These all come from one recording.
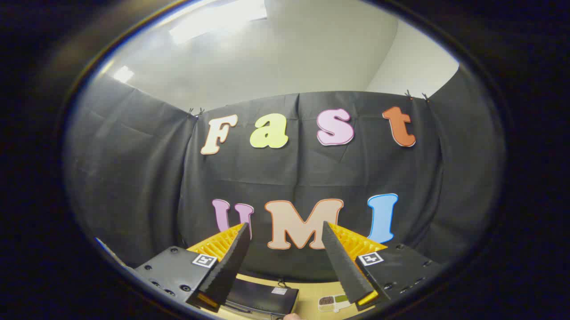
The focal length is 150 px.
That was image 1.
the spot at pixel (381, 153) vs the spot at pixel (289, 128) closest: spot at pixel (381, 153)
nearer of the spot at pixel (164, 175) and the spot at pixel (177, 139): spot at pixel (164, 175)
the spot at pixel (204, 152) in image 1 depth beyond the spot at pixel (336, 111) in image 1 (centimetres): 16.1
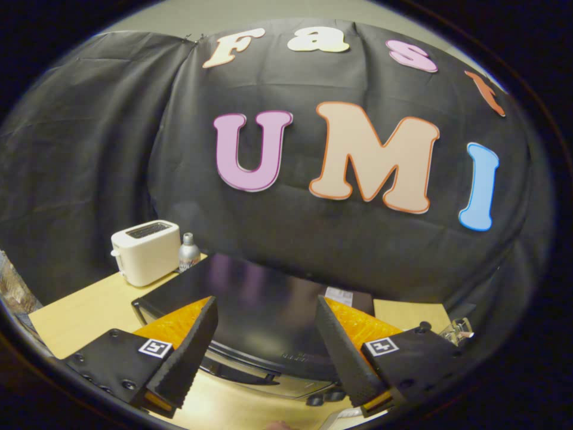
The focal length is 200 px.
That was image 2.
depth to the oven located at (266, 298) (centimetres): 26.4
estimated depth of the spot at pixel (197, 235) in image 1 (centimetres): 73.4
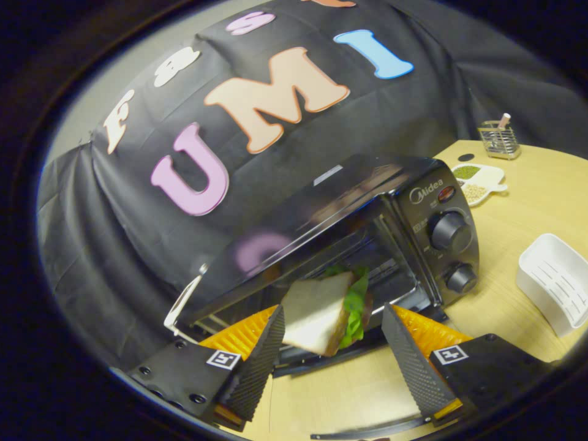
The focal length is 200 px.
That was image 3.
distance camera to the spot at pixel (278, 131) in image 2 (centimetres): 53.3
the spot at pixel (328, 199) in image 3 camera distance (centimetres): 17.5
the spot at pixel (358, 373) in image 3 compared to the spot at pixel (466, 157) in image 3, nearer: spot at pixel (358, 373) in image 3
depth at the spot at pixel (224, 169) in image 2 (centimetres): 63.3
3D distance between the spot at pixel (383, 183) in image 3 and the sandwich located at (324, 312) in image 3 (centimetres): 13.9
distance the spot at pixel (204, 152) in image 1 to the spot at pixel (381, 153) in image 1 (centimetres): 103.0
